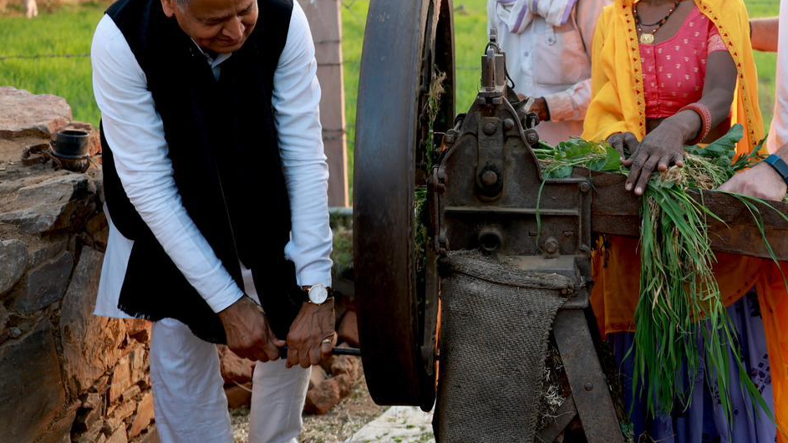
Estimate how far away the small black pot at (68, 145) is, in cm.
354.7
